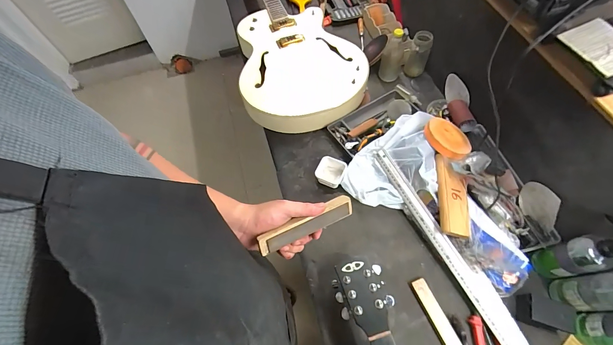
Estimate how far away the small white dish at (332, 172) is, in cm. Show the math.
Edges: (335, 158), (324, 185)
Actual size ≈ 8.0 cm
Size in the image = √((335 - 324)² + (185 - 158)²) = 29 px
Focal length ≈ 290 px
Depth = focal length · actual size / size in the image = 290 · 8.0 / 29 = 80.0 cm
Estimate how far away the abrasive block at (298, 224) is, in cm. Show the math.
Edges: (258, 247), (351, 202)
Actual size ≈ 17.6 cm
Size in the image = √((351 - 258)² + (247 - 202)²) = 103 px
Depth = focal length · actual size / size in the image = 290 · 17.6 / 103 = 49.6 cm
